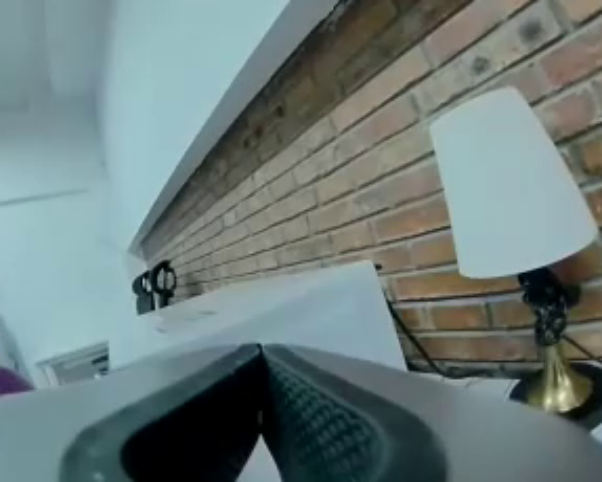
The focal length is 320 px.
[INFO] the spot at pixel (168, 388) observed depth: 8.0 centimeters
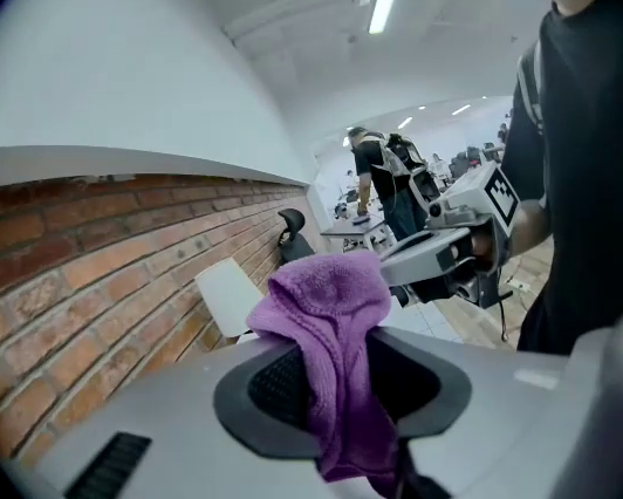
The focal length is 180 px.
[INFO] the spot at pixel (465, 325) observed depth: 97.6 centimeters
